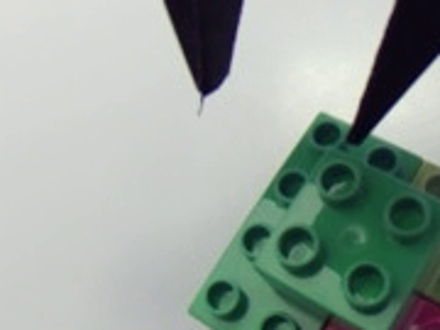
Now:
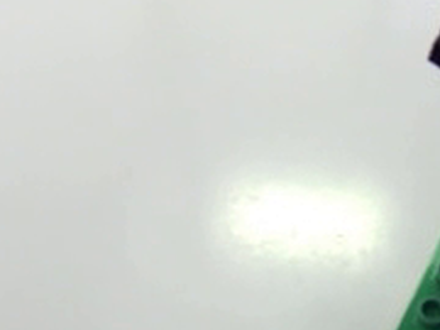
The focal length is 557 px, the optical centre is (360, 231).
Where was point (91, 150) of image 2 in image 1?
out of view
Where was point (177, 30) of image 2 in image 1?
out of view
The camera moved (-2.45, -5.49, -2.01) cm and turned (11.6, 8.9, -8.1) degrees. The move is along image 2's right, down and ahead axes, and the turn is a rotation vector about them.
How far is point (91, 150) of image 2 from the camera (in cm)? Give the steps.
In image 1: out of view, so can't triangulate
Depth ≈ 22.7 cm
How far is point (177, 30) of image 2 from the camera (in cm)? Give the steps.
In image 1: out of view, so can't triangulate
Depth ≈ 27.4 cm
